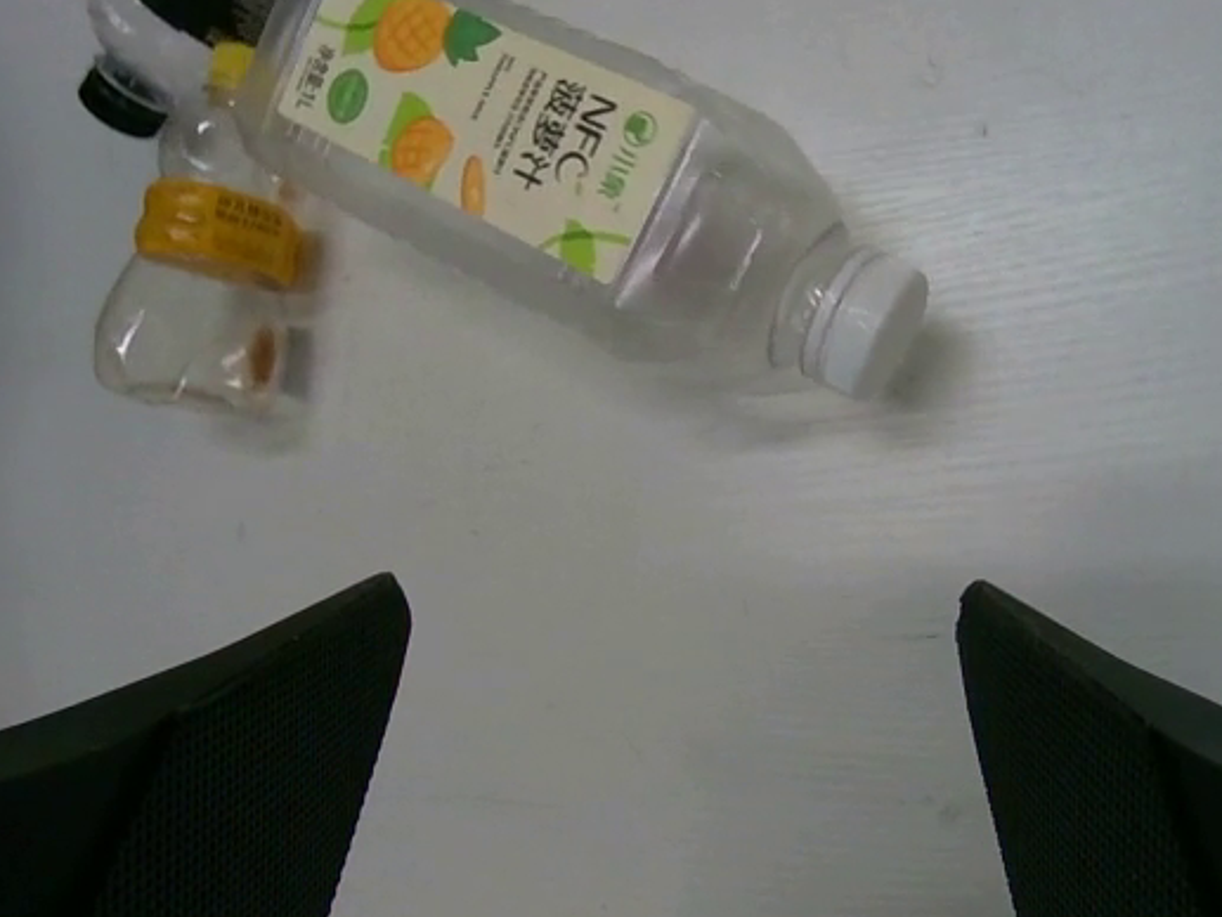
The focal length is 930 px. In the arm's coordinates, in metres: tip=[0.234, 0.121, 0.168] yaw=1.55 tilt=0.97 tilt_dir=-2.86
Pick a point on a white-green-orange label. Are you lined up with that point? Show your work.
White-green-orange label: at (542, 142)
Going straight down, the gripper lands at: (894, 555)
Gap right in the image: about -0.078 m
Gap up in the image: about 0.113 m
Image right, in the arm's axes = (cos(yaw), sin(yaw)) = (cos(1.55), sin(1.55)) = (0.021, 1.000)
Image up, in the arm's axes = (-sin(yaw), cos(yaw)) = (-1.000, 0.021)
Move = gap right * image right + gap up * image up = -0.078 * (0.021, 1.000) + 0.113 * (-1.000, 0.021) = (-0.115, -0.076) m
Target = tip + move = (0.234, 0.121) + (-0.115, -0.076) = (0.119, 0.045) m
Length of the move = sqrt((-0.115)^2 + (-0.076)^2) = 0.138 m
Lined up (within 0.02 m)? 0.138 >= 0.02, so no
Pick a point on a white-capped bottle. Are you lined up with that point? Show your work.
White-capped bottle: at (606, 190)
Going straight down, the gripper lands at: (894, 555)
Gap right in the image: about -0.059 m
Gap up in the image: about 0.098 m
Image right, in the arm's axes = (cos(yaw), sin(yaw)) = (cos(1.55), sin(1.55)) = (0.021, 1.000)
Image up, in the arm's axes = (-sin(yaw), cos(yaw)) = (-1.000, 0.021)
Move = gap right * image right + gap up * image up = -0.059 * (0.021, 1.000) + 0.098 * (-1.000, 0.021) = (-0.099, -0.057) m
Target = tip + move = (0.234, 0.121) + (-0.099, -0.057) = (0.135, 0.064) m
Length of the move = sqrt((-0.099)^2 + (-0.057)^2) = 0.114 m
Lined up (within 0.02 m)? 0.114 >= 0.02, so no
